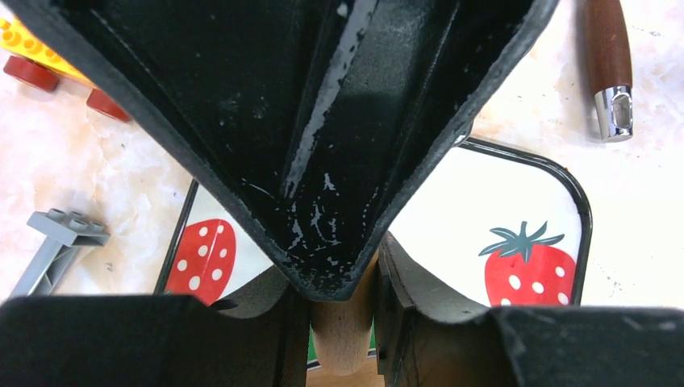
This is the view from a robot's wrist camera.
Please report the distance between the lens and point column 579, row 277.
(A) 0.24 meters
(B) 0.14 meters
(A) 0.24 meters

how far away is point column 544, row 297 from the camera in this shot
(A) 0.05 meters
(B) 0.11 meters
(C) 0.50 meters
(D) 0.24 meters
(D) 0.24 meters

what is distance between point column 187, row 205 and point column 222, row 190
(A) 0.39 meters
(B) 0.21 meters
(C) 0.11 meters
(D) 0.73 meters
(B) 0.21 meters

